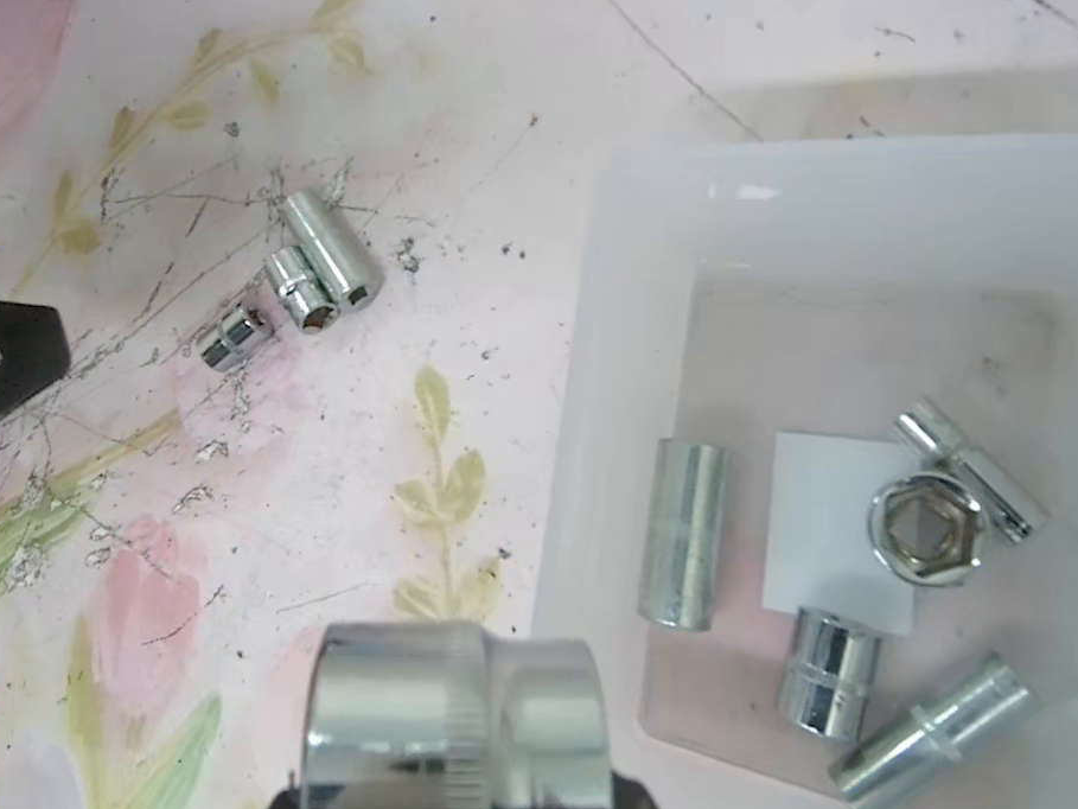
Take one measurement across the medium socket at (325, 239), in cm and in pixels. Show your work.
Real size: about 5.0 cm
Edges: (295, 193), (367, 303)
Size in the image = sqrt((367 - 295)^2 + (303 - 193)^2) = 131 px
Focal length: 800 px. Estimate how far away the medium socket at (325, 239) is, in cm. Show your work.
Distance = focal length * real size / size in the image = 800 * 5.0 / 131 = 30.5 cm
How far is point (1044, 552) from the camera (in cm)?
19.3
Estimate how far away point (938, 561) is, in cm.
17.9
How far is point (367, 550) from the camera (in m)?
0.283
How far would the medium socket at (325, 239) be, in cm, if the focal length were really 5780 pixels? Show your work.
Distance = focal length * real size / size in the image = 5780 * 5.0 / 131 = 220.6 cm
